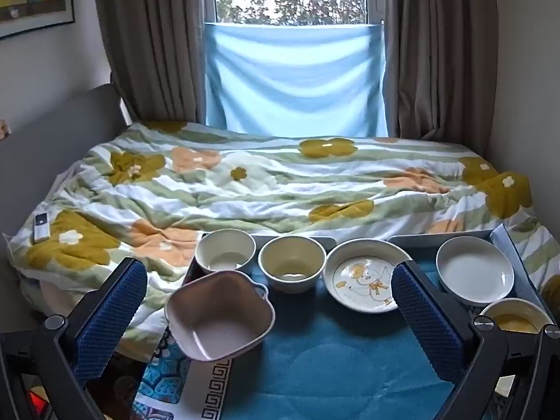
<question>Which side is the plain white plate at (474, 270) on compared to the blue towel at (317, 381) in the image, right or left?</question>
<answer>right</answer>
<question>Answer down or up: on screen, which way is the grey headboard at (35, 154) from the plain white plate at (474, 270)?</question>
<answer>up</answer>
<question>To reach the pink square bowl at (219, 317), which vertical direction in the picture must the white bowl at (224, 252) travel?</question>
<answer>down</answer>
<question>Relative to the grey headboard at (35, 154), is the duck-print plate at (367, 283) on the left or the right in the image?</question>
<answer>right</answer>
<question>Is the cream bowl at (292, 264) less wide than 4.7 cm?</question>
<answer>no</answer>
